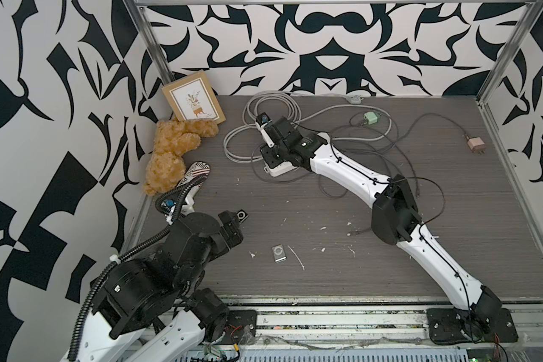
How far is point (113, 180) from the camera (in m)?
0.869
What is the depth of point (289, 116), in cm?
115.7
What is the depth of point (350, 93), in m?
1.257
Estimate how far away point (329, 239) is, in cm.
89.7
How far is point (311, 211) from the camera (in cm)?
94.1
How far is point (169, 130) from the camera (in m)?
1.000
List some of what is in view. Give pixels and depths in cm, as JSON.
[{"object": "tan teddy bear", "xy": [166, 165], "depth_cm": 93.6}, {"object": "framed plant picture", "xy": [191, 98], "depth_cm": 106.7}]
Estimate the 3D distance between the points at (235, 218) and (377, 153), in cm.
52.4
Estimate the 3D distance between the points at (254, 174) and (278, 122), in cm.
21.5
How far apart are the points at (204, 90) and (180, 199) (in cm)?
66.8
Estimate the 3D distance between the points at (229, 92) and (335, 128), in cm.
44.8
